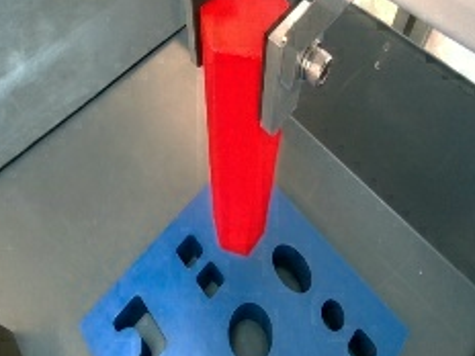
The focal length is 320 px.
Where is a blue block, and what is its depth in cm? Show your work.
Location: (318, 330)
Opposite edges: (103, 297), (377, 297)
Size in pixels = 377 − 103 = 274 px
Actual size ≈ 27.6 cm
Distance from the camera = focal length × actual size ÷ size in pixels = 320 × 27.6 ÷ 274 = 32.2 cm
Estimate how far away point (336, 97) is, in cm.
40.8
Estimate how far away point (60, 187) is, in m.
0.435
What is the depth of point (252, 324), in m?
0.350
